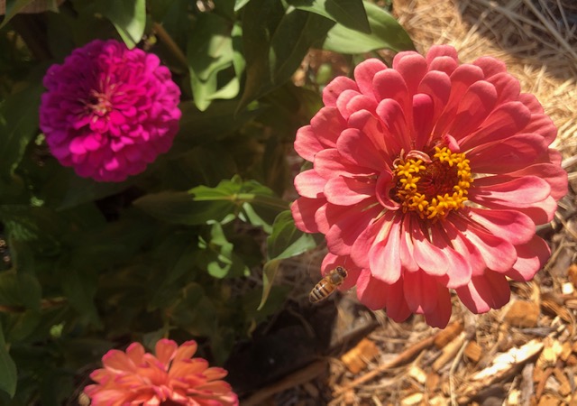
<question>What distance is the pointed green leaf located at (209, 59) from the camera at? Answer in cm.</question>
<answer>34.4</answer>
<question>Tell me the distance from the viewpoint to the green leaf located at (213, 203). Answer in cm.</question>
<answer>32.7</answer>
<question>How much is the distance from the coral zinnia flower located at (430, 181) to the wood chip located at (449, 352)? Answer in cm.</question>
<answer>14.0</answer>
<question>depth of the yellow flower center
Answer in cm.</question>
<answer>28.3</answer>
<question>Need depth of the coral zinnia flower located at (430, 181) from the camera. Answer in cm.</question>
<answer>28.3</answer>
<question>What's the distance between the pointed green leaf located at (209, 59) and the green leaf located at (213, 203)? Answer in cm.</question>
<answer>5.5</answer>
<question>Does the camera see point (88, 124) from a shorter distance than point (222, 123)? True or false?</question>
<answer>True.</answer>
